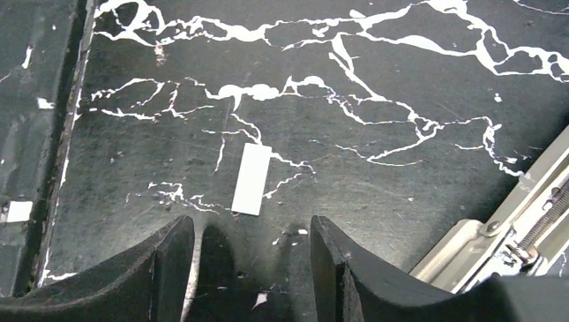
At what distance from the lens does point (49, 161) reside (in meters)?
0.177

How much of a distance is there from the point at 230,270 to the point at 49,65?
0.454ft

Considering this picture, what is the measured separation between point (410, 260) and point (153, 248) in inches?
4.60

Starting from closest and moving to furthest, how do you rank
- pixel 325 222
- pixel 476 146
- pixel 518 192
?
pixel 325 222 → pixel 518 192 → pixel 476 146

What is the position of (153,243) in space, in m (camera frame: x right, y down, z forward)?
(-0.038, 0.024, 0.109)

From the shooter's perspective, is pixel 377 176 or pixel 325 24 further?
pixel 325 24

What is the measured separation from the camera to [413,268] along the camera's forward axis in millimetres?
171

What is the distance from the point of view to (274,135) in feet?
0.605

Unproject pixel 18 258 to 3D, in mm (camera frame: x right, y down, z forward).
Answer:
(-121, 44, 165)

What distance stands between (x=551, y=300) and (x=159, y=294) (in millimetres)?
89

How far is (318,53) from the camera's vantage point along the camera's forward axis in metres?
0.198

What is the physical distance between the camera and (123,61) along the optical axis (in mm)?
191

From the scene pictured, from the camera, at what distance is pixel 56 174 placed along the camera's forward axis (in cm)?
17.5

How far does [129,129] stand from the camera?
0.596 ft

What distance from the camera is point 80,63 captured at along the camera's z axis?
0.626 feet

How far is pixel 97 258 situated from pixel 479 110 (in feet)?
0.639

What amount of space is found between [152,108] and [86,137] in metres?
0.034

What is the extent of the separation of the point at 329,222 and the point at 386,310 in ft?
0.248

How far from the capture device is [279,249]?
0.170 meters

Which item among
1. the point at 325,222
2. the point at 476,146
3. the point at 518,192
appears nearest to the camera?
the point at 325,222

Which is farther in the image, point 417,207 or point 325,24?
point 325,24

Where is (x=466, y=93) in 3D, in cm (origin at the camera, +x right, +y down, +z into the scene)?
(9.1, -3.4, 19.6)

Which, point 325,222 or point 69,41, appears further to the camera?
point 69,41
